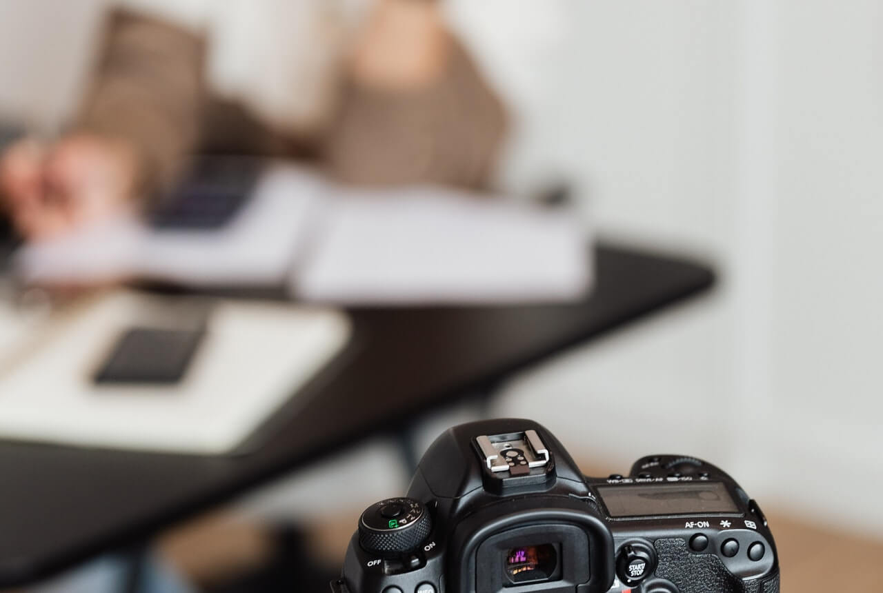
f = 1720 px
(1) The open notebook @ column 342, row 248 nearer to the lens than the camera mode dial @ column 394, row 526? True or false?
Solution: False.
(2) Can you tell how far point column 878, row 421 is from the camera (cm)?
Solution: 149.3 centimeters.
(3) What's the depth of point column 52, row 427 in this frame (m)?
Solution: 0.864 meters.
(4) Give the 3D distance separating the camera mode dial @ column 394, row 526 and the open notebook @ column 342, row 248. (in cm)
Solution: 43.9 centimeters.
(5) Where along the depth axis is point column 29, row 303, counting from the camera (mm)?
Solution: 994 millimeters.
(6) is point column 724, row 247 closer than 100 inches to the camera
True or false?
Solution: True.
